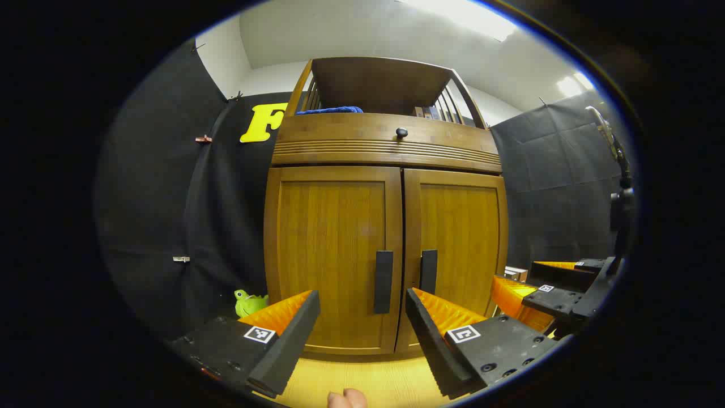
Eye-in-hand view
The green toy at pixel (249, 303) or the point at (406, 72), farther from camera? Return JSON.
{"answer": "point at (406, 72)"}
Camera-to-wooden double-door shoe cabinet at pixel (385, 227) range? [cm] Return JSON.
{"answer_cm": 34.3}
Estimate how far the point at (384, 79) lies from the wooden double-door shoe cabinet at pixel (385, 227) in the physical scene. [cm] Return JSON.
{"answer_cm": 70.7}
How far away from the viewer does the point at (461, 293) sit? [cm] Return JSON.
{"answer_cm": 32.7}
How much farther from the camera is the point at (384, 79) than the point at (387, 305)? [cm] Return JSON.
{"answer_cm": 30.2}
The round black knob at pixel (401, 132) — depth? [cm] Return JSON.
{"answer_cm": 35.3}
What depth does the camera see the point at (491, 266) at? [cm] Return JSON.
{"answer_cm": 33.4}
